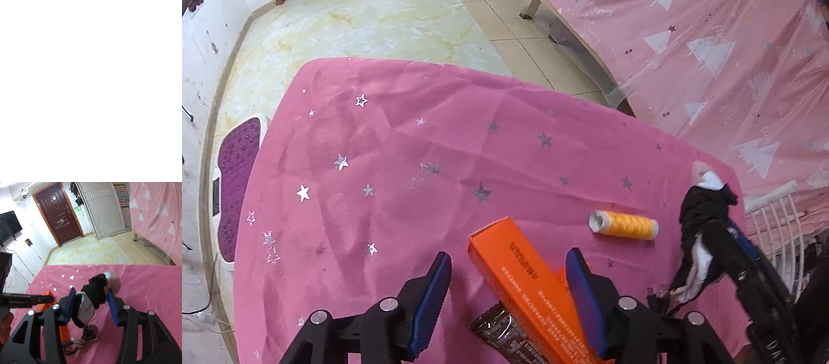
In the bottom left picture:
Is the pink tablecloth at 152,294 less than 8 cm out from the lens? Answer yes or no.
no
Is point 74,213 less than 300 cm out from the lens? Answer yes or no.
yes
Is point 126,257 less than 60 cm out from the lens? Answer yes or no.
no
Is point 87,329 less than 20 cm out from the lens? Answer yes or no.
yes
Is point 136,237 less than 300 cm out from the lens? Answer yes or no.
yes
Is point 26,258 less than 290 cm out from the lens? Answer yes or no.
yes
